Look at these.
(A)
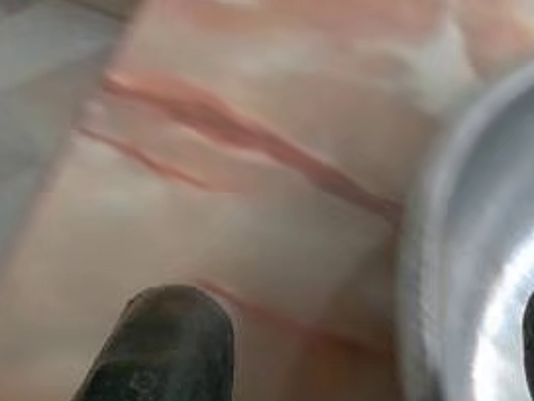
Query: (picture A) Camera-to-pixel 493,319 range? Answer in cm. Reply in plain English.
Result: Pixel 493,319 appears at a camera distance of 16 cm.
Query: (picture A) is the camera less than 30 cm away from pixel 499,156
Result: yes
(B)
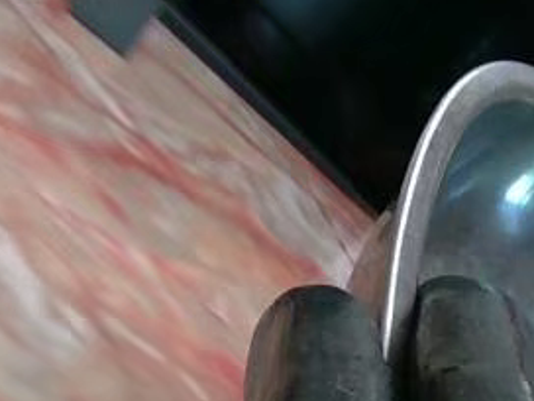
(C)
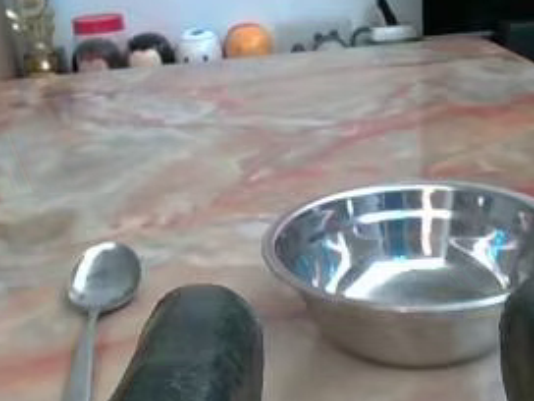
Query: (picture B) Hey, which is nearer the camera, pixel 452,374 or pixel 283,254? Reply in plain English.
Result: Between pixel 283,254 and pixel 452,374, the nearer to the camera turns out to be pixel 452,374.
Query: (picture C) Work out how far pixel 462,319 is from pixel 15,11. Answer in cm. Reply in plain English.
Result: distance from pixel 462,319 to pixel 15,11 is roughly 145 cm
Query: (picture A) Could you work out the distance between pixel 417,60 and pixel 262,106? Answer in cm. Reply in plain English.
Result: A string stretched from pixel 417,60 to pixel 262,106 would measure 5 cm.
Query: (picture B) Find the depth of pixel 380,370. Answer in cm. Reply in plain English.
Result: The distance between the lens and pixel 380,370 is 7 cm.
